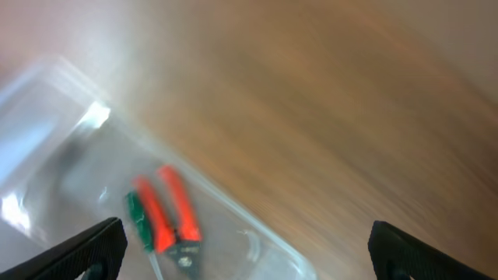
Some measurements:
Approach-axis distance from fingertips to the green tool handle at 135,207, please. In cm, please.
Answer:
Roughly 16 cm ahead of the tips.
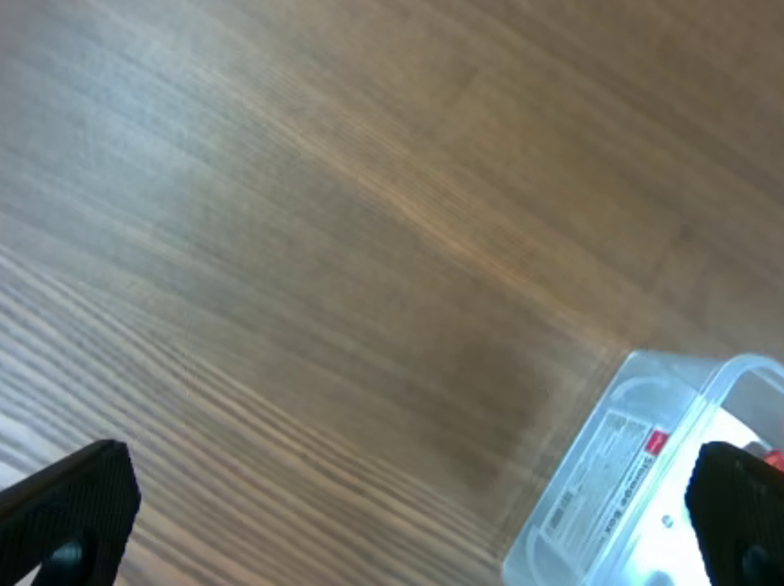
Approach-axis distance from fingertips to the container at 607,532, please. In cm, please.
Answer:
Roughly 12 cm ahead of the tips.
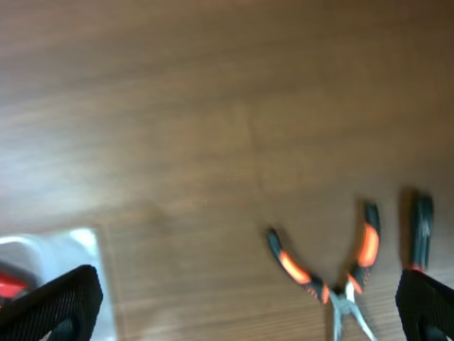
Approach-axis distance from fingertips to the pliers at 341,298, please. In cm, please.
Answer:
Roughly 16 cm ahead of the tips.
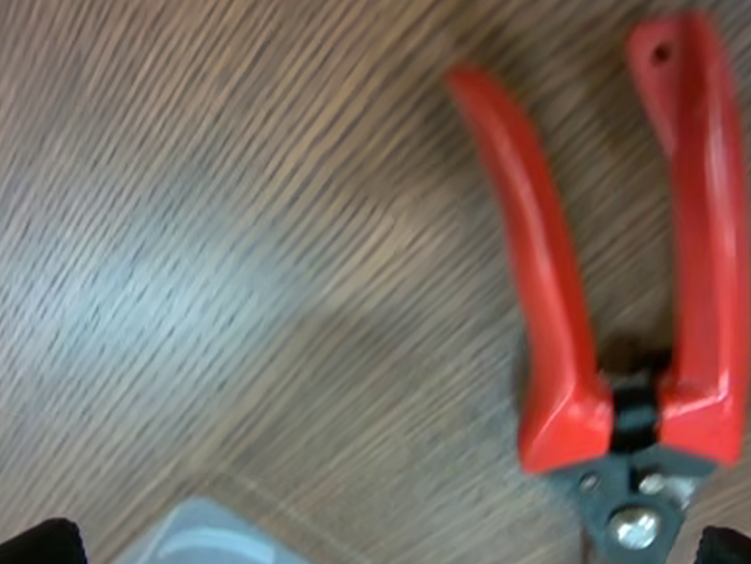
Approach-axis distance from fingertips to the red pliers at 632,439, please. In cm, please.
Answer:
Roughly 5 cm ahead of the tips.
